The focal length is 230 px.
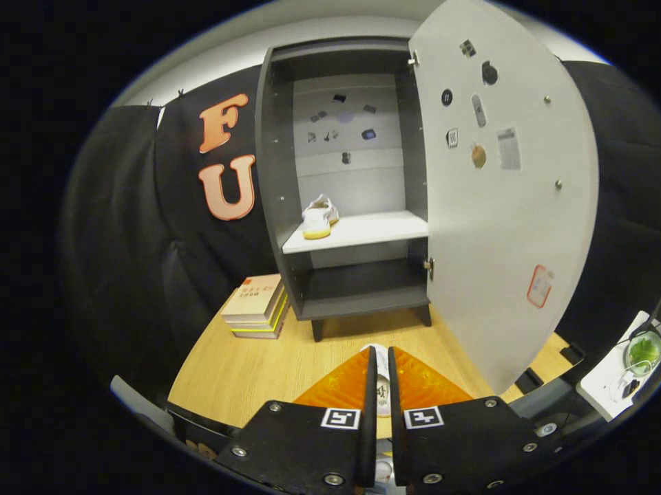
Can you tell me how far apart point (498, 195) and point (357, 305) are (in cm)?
40.7

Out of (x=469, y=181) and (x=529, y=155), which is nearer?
(x=529, y=155)

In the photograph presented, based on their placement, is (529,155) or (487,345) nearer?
(529,155)

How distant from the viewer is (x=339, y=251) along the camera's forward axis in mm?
755

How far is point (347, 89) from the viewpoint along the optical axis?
0.601m

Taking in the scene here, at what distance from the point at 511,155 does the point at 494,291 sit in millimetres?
209

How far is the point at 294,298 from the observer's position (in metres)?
0.517

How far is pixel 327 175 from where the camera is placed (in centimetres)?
70.7

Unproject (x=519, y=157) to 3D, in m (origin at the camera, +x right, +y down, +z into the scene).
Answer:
(0.192, -0.117, 0.159)

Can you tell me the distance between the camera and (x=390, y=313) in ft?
2.062

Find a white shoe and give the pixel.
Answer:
(383, 392)

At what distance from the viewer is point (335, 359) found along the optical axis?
0.484 m

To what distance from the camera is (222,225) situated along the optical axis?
921 mm

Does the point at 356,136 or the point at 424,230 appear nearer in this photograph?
the point at 424,230

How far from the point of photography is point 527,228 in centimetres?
17.0

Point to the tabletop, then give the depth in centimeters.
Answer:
(256,364), 50.0 centimeters

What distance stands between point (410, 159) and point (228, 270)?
36.12 inches

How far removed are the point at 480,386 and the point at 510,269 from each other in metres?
0.305

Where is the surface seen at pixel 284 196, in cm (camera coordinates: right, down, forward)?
(-12.1, -14.6, 55.8)
